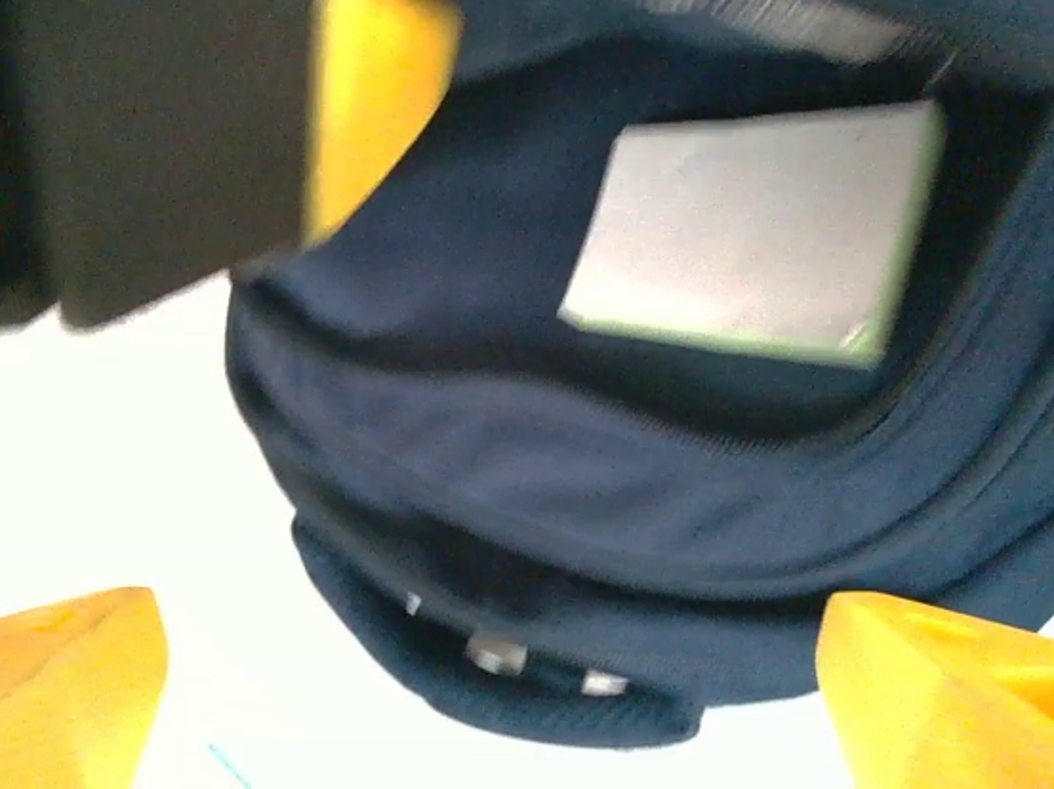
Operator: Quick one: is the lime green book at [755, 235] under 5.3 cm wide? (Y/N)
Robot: N
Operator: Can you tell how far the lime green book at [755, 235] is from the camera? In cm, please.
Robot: 17.2 cm
